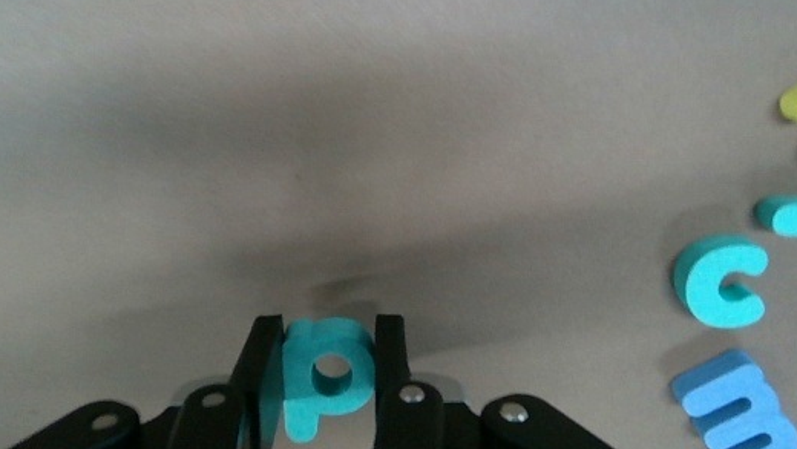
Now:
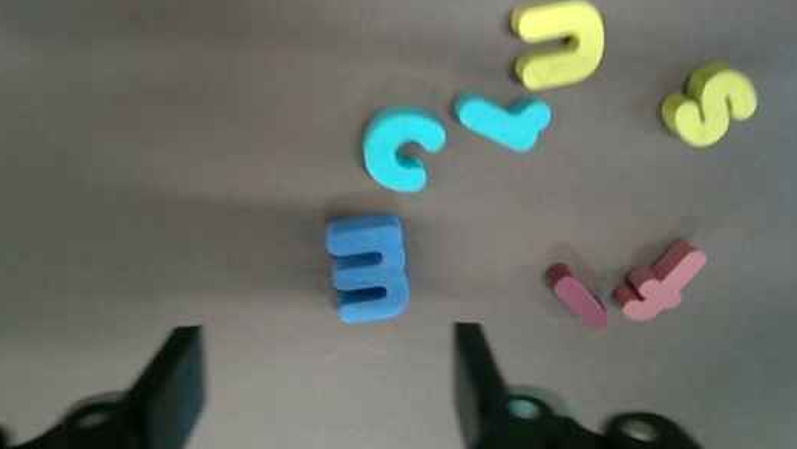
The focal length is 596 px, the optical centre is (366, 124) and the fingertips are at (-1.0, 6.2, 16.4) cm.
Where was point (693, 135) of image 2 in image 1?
out of view
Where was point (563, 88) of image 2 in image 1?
out of view
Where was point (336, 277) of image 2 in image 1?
[707, 439]
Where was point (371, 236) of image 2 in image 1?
[728, 383]
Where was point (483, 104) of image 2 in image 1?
[794, 206]
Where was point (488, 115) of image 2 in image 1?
out of view
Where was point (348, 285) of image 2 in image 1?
[724, 443]
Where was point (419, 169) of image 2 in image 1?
[752, 297]
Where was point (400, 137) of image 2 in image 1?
[718, 272]
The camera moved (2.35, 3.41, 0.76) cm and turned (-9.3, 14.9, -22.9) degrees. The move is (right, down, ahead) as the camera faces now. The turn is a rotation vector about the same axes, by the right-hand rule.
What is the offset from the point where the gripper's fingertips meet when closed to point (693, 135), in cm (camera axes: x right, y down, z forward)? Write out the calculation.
Match in image 1: out of view, so can't triangulate
Estimated depth ≈ 18.3 cm
Right of the camera = (x - centre x) × depth / focal length = (693 - 366) × 18.3 / 596 = 10.0 cm
Down from the camera = (y - centre y) × depth / focal length = (135 - 124) × 18.3 / 596 = 0.3 cm
Offset = (right, down, depth) - fingertips = (10.0, 0.3, 18.3) - (-1.0, 6.2, 16.4) = (11.0, -5.9, 1.9) cm
Between the fingers? no
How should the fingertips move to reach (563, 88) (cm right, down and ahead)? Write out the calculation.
Match in image 1: out of view, so can't triangulate
Estimated depth ≈ 18.1 cm
Right of the camera = (x - centre x) × depth / focal length = (563 - 366) × 18.1 / 596 = 6.0 cm
Down from the camera = (y - centre y) × depth / focal length = (88 - 124) × 18.1 / 596 = -1.1 cm
Offset = (right, down, depth) - fingertips = (6.0, -1.1, 18.1) - (-1.0, 6.2, 16.4) = (7.0, -7.3, 1.7) cm
Between the fingers? no
